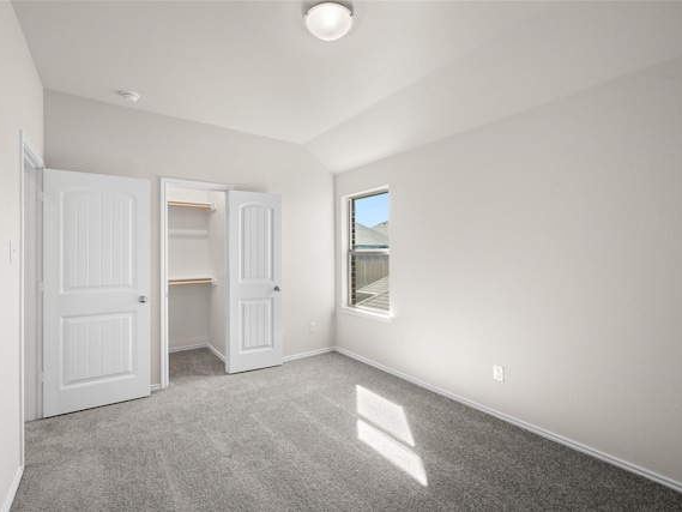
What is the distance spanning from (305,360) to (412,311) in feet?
4.93

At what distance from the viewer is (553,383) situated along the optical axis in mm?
2555

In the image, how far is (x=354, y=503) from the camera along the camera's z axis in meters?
1.87

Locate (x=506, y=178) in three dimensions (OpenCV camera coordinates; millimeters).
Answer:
(1265, -597, 2815)

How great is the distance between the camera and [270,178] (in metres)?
4.17

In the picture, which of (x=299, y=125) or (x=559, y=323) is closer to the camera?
(x=559, y=323)

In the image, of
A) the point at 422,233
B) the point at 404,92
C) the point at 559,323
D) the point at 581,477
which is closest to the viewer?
the point at 581,477

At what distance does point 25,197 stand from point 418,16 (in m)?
3.02

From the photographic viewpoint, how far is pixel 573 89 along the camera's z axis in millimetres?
2395

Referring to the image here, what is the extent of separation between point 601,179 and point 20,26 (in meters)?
3.66

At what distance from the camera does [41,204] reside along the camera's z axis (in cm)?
277

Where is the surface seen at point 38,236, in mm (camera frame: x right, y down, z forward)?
(-2391, -151, 2778)

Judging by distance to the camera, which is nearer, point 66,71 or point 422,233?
point 66,71

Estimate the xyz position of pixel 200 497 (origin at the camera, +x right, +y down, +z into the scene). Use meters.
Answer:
(-0.75, 1.29, 1.90)

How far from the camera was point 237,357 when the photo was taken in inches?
151

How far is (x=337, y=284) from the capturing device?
4680 millimetres

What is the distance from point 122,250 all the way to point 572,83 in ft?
11.9

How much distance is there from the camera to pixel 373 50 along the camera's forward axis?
2.42 meters

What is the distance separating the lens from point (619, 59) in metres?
2.12

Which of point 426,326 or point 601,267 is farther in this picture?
point 426,326

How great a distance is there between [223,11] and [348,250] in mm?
3024

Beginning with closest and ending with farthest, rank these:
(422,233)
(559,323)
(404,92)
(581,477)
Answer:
(581,477)
(559,323)
(404,92)
(422,233)

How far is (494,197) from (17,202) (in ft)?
10.5
